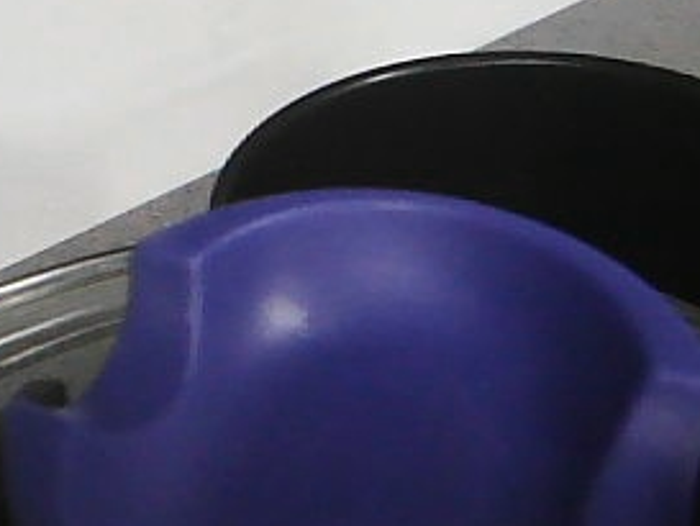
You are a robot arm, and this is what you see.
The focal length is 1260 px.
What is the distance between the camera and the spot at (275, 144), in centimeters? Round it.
36 centimeters
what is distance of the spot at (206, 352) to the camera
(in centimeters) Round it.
11 centimeters
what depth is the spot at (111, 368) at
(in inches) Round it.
4 inches
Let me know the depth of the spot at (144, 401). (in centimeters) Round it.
11 centimeters
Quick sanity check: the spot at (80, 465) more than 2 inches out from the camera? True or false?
True
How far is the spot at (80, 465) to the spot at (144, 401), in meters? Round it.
0.01 meters
